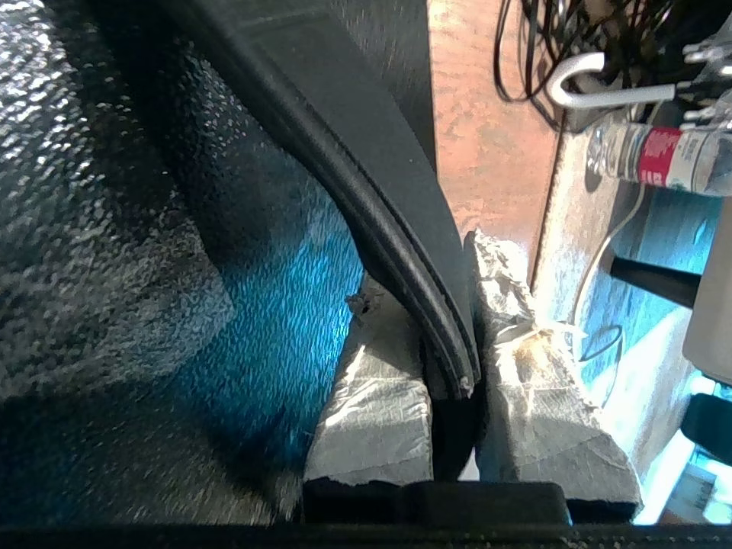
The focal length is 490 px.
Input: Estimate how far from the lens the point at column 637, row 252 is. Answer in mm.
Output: 752 mm.
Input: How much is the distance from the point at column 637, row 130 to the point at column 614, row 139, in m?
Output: 0.025 m.
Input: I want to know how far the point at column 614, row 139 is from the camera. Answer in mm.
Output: 531 mm.
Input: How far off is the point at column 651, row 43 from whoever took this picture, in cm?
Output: 46.3 cm.
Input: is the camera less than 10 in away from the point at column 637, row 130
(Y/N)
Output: N.
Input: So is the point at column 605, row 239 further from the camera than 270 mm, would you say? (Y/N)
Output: Y.
